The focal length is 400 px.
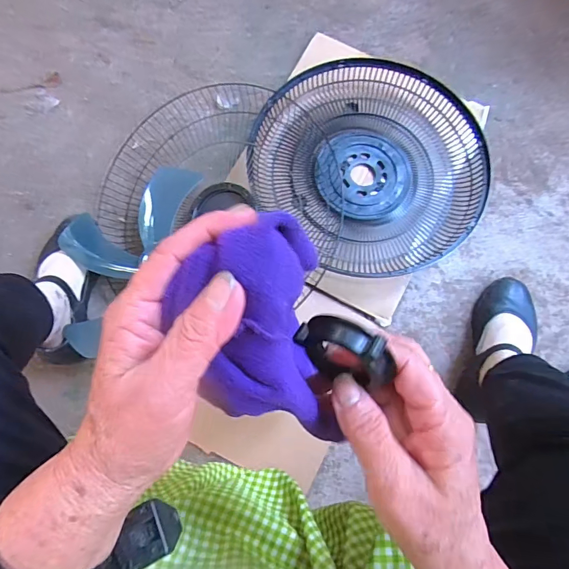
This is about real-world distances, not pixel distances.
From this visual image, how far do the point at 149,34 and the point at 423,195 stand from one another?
621 mm

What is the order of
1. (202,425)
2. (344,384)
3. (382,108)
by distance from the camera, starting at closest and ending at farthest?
(344,384) → (202,425) → (382,108)

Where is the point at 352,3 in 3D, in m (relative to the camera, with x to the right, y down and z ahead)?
(0.141, -0.583, 0.838)

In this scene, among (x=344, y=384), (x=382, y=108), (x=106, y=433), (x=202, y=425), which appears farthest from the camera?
(x=382, y=108)

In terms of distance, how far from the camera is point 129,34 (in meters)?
0.800

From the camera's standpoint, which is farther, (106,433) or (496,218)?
(496,218)

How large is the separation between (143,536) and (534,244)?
755 millimetres

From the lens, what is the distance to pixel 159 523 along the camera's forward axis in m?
0.249

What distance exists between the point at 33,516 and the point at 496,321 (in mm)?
637

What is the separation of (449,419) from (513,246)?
644mm

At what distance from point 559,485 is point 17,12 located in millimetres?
1129

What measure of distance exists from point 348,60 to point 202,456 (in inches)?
28.51

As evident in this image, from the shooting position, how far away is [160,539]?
0.248 m

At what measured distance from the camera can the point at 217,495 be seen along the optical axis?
1.270ft

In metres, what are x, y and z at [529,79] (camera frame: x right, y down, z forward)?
(0.487, -0.408, 0.802)

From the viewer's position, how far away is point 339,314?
2.271ft

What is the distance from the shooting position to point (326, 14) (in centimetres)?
83.4

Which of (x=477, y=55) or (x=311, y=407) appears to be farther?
(x=477, y=55)

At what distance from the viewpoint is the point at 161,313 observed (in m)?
0.186

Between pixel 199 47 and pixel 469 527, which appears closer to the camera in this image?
pixel 469 527

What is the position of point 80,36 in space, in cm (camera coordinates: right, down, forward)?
(-40.1, -48.7, 79.2)

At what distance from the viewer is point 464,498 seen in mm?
189

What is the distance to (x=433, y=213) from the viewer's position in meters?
0.716
